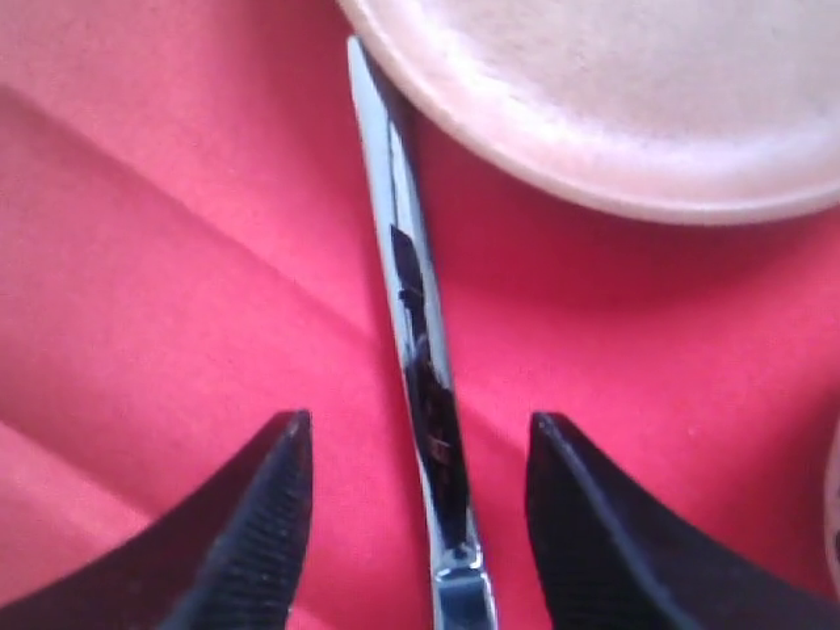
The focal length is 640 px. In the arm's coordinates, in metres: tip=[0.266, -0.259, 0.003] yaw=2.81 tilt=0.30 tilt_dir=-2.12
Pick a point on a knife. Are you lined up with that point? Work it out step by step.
Knife: at (395, 223)
Where the gripper would land: (421, 438)
Error right in the image ≈ -0.005 m
Error up in the image ≈ 0.044 m
Image right, in the arm's axes = (cos(yaw), sin(yaw)) = (cos(2.81), sin(2.81)) = (-0.946, 0.326)
Image up, in the arm's axes = (-sin(yaw), cos(yaw)) = (-0.326, -0.946)
Move = error right · image right + error up · image up = -0.005 · (-0.946, 0.326) + 0.044 · (-0.326, -0.946) = (-0.010, -0.043) m
Target = tip + move = (0.266, -0.259) + (-0.010, -0.043) = (0.256, -0.302) m
Length of the move = √((-0.010)² + (-0.043)²) = 0.044 m
Lined up (within 0.02 m)? 0.044 ≥ 0.02, so no
